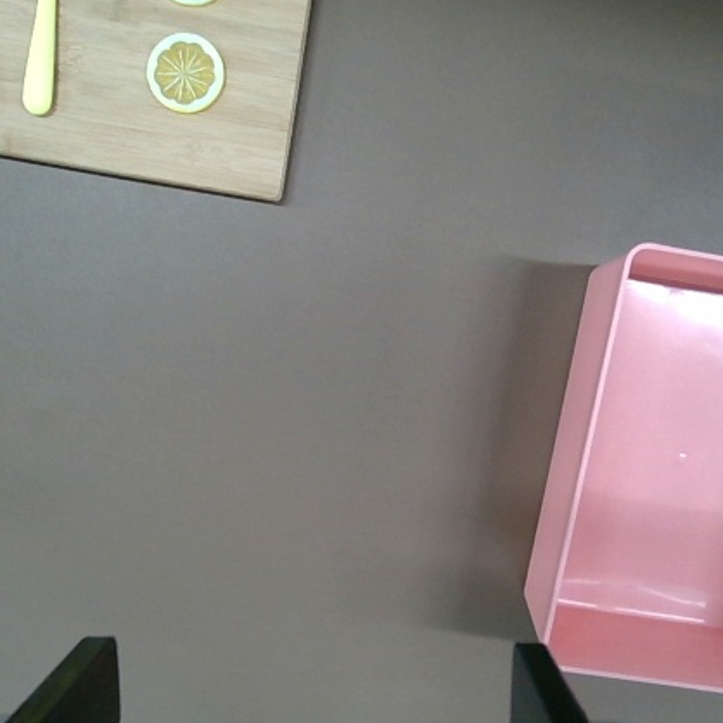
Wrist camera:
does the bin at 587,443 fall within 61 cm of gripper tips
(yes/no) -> Yes
